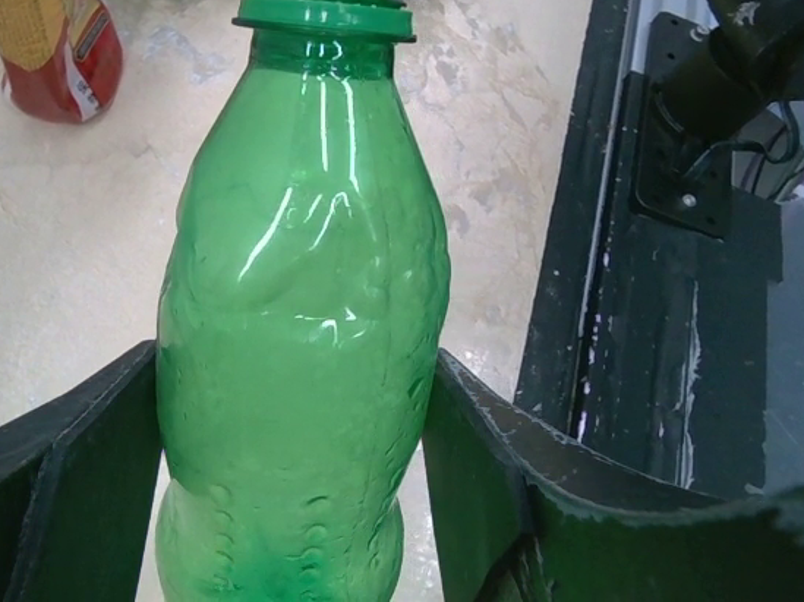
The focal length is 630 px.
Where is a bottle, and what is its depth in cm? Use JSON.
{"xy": [303, 298], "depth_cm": 10.5}
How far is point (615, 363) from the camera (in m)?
0.376
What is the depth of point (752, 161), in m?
0.455
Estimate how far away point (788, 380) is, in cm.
38.9
